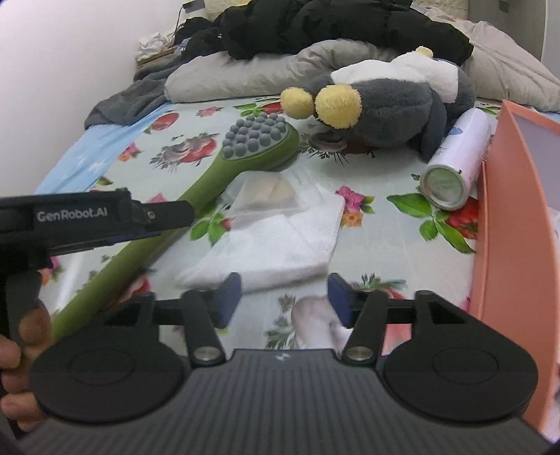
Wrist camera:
> depth from camera for the spot at pixel (x=119, y=311)
(a) 7 centimetres (b) 12 centimetres
(a) 7 centimetres
> What distance is the spot at pixel (x=153, y=245) from the camera at?
(a) 38 centimetres (b) 55 centimetres (c) 80 centimetres (d) 26 centimetres
(d) 26 centimetres
> Which object has the greater depth, the spot at pixel (x=138, y=56) or the spot at pixel (x=101, y=225)?
(a) the spot at pixel (x=101, y=225) (b) the spot at pixel (x=138, y=56)
(b) the spot at pixel (x=138, y=56)
> quick q: the spot at pixel (x=279, y=113) farther from cam than the spot at pixel (x=431, y=290)?
(a) Yes (b) No
(a) Yes
> Camera-to-spot at pixel (x=289, y=304) range?
(a) 10 centimetres (b) 96 centimetres (c) 45 centimetres (d) 21 centimetres
(d) 21 centimetres
> dist the spot at pixel (x=138, y=56) to the spot at pixel (x=101, y=225)?
(a) 187 centimetres (b) 98 centimetres (c) 355 centimetres
(a) 187 centimetres
> How far do you reckon the spot at pixel (x=119, y=311) is from the spot at pixel (x=431, y=290)?
(a) 37 centimetres (b) 23 centimetres
(b) 23 centimetres
